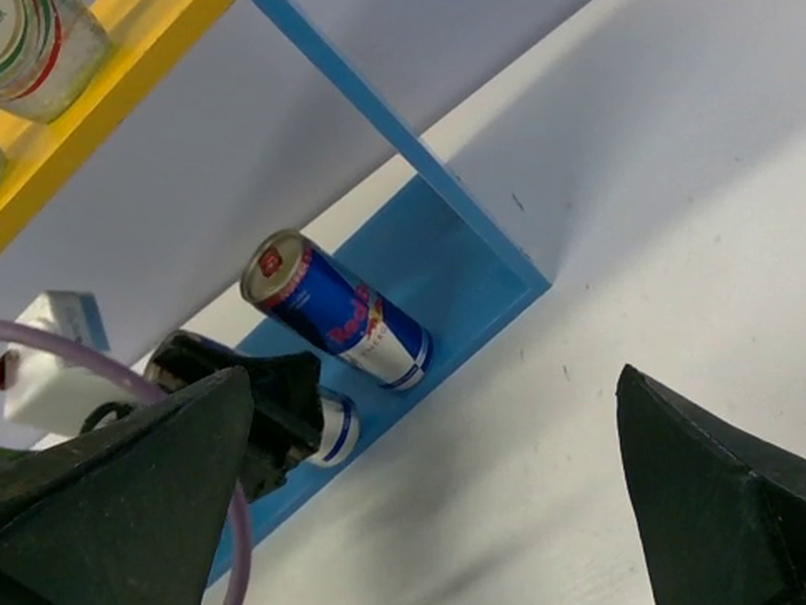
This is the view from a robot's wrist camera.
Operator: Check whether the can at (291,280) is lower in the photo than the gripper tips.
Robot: No.
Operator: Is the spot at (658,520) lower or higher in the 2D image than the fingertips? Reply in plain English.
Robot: In the 2D image, the spot at (658,520) appears lower than the fingertips.
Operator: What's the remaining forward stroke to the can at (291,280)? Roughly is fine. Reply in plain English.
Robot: 166 mm or so.
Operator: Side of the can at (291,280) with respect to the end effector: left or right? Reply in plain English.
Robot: My answer: left.
